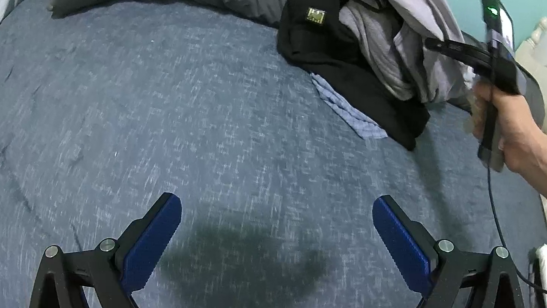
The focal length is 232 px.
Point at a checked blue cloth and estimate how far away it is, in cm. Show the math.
Location: (346, 113)
Opposite edges: (313, 84), (379, 139)
Size in pixels = √((379 − 313)² + (139 − 84)²) = 86 px
Actual size ≈ 14.5 cm
Depth = focal length × actual size / size in pixels = 232 × 14.5 / 86 = 39.1 cm
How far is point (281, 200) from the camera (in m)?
0.256
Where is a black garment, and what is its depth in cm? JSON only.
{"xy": [336, 63], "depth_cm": 38.9}
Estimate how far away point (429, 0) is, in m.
0.281
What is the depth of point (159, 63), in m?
0.312
